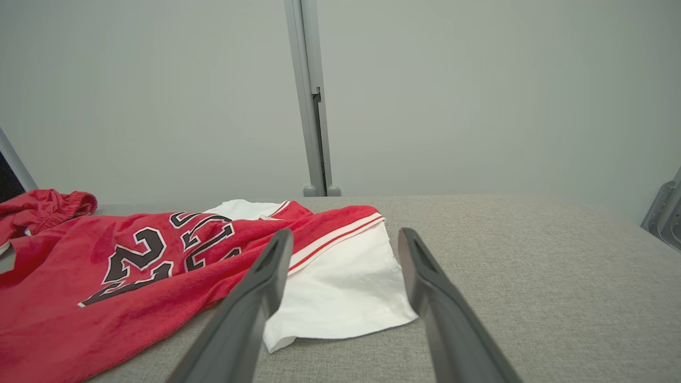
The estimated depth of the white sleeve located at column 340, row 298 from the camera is 9 in.
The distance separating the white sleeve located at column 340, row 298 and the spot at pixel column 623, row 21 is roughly 33 in.
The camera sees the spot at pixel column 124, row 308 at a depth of 8 in.
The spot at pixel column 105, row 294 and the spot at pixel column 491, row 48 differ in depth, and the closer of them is the spot at pixel column 105, row 294.
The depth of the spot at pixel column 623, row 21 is 20 in.
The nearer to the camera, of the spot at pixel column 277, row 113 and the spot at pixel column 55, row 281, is the spot at pixel column 55, row 281.
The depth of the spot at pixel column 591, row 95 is 23 in.
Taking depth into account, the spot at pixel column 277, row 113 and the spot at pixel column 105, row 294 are 22 in apart.
